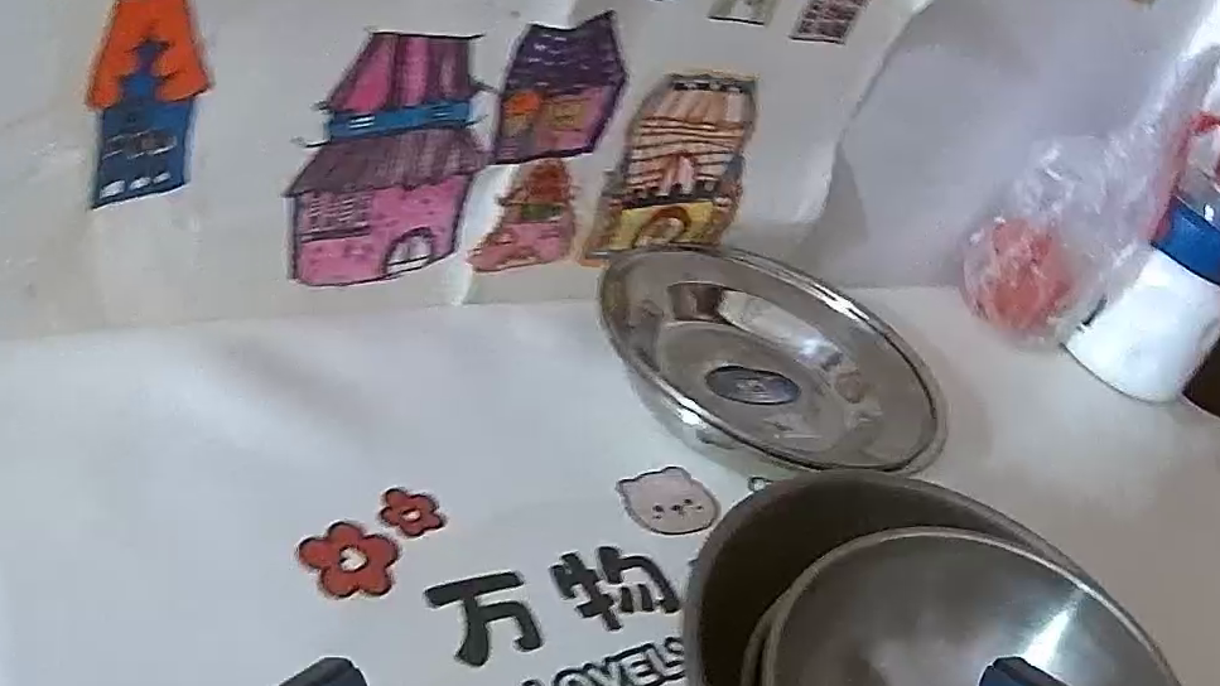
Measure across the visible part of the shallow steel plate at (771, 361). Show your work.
Actual size ≈ 16.7 cm
Edge pixels: (598, 298), (945, 424)
Size in the image = √((945 - 598)² + (424 - 298)²) = 369 px
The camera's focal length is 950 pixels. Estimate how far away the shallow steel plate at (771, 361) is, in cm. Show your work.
Depth = focal length × actual size / size in the image = 950 × 16.7 / 369 = 43.0 cm
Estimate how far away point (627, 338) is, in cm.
38.8
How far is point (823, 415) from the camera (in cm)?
42.7
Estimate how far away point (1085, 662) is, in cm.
26.1
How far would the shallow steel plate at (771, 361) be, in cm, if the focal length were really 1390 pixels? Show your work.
Depth = focal length × actual size / size in the image = 1390 × 16.7 / 369 = 62.9 cm
